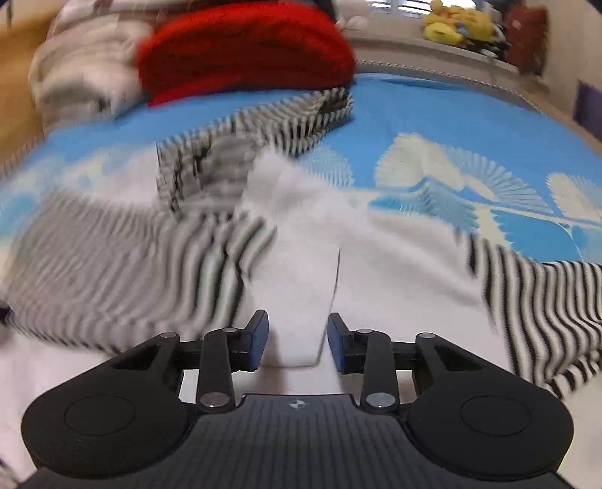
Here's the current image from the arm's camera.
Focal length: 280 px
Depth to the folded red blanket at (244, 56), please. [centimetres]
56.4 centimetres
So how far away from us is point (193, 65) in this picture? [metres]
0.581 metres
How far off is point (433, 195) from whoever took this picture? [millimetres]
288 millimetres
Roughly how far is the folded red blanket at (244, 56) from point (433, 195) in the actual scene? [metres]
0.573 metres
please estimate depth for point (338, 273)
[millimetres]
202 millimetres
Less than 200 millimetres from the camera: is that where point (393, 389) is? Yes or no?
yes
